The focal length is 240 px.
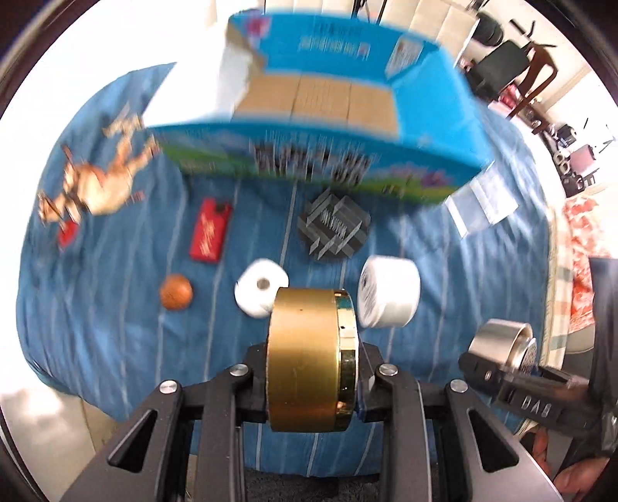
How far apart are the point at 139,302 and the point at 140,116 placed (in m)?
0.329

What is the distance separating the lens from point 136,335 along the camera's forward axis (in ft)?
0.795

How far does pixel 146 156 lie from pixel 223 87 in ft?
0.518

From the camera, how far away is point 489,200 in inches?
11.93

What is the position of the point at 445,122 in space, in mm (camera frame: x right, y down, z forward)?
(166, -174, 221)

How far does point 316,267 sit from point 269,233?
6.8 cm

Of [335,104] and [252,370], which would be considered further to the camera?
[335,104]

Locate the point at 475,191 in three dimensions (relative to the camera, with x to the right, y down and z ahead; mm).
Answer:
(265, -116, 303)

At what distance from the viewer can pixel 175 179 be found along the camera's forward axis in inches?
10.83

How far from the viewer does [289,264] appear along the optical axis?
27.2cm

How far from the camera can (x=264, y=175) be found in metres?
0.267

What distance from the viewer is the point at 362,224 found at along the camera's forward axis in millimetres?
267

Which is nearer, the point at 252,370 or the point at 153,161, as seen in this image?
the point at 252,370

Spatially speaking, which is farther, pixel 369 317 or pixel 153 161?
pixel 153 161

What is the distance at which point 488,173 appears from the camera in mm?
309

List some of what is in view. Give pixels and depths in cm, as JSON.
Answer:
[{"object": "gold tin", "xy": [309, 359], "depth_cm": 7.7}, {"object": "open cardboard box", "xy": [317, 100], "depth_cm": 30.5}]

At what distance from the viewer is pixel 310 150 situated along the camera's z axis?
207 millimetres

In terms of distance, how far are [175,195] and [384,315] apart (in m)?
0.294
